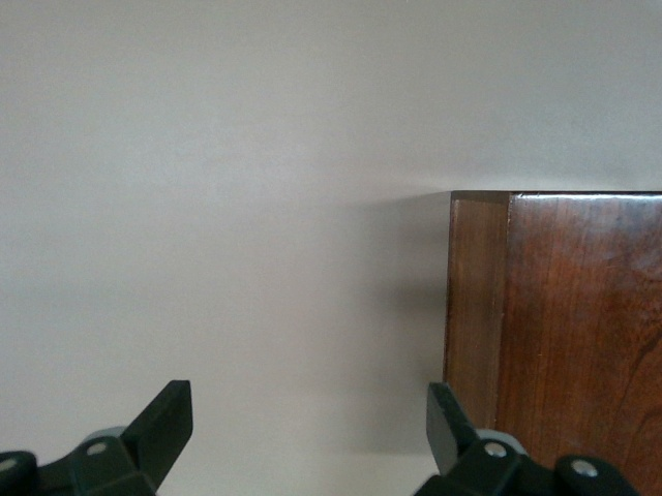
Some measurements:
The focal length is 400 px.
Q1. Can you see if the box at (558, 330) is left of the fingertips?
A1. no

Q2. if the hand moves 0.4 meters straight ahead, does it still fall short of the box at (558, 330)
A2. no

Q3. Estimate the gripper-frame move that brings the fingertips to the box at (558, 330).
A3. right 0.219 meters, then down 0.029 meters, then forward 0.206 meters

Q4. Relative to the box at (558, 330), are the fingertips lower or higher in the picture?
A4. lower

